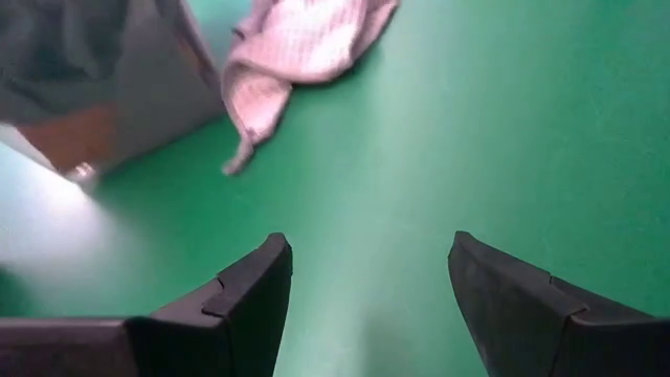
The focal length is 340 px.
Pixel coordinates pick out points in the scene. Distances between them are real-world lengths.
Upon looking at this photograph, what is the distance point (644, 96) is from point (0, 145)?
53.8 cm

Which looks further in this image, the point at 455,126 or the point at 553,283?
the point at 455,126

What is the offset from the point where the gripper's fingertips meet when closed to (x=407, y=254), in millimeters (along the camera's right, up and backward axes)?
(26, -14, -67)

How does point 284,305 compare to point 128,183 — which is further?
point 128,183

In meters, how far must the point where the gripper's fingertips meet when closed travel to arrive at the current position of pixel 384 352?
0.07

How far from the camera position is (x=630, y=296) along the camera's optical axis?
0.14m

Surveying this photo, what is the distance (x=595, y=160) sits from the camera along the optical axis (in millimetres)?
185

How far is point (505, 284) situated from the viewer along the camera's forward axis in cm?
7.4

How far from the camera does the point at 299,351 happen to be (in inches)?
6.24

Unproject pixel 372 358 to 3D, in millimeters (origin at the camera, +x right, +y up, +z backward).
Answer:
(15, -74, -150)

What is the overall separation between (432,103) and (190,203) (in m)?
0.18

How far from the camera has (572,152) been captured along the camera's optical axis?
0.19 metres

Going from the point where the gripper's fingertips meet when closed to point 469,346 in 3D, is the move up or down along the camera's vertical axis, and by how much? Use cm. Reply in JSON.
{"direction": "down", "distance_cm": 4.7}

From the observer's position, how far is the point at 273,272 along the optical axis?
0.08 m

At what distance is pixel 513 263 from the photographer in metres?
0.08

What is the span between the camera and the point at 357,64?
287 millimetres

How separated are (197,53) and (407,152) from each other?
0.17 m

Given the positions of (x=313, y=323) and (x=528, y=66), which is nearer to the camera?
(x=313, y=323)

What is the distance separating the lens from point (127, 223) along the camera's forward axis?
234mm

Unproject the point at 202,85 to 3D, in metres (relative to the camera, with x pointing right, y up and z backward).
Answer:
(-0.105, 0.082, -0.262)

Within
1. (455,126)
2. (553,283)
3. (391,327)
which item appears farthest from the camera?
(455,126)

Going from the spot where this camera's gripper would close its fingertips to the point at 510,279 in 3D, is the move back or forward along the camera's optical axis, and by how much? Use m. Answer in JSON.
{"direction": "back", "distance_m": 0.037}

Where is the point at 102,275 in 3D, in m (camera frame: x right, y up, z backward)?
(-0.149, -0.053, -0.211)

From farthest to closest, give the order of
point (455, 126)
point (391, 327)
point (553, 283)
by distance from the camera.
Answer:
point (455, 126) → point (391, 327) → point (553, 283)

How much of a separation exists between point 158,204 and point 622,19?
1.200 feet

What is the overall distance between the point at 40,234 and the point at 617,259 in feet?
1.18

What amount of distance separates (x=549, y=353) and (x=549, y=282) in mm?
15
